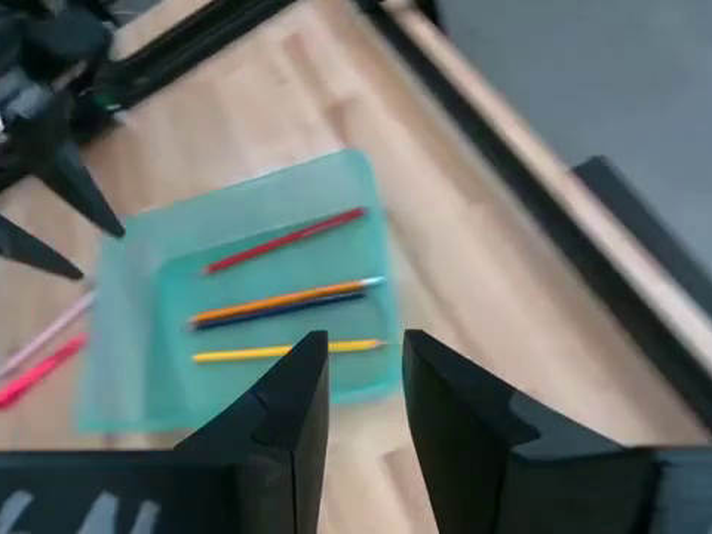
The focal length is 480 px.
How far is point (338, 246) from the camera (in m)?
0.427
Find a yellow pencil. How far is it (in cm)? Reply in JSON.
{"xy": [353, 346], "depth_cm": 38.1}
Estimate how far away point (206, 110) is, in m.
0.568
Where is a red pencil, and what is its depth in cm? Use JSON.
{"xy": [353, 214], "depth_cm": 43.5}
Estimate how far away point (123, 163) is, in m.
0.580
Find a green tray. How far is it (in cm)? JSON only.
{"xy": [149, 392], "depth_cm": 43.1}
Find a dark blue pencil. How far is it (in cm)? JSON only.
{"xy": [350, 295], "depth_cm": 40.1}
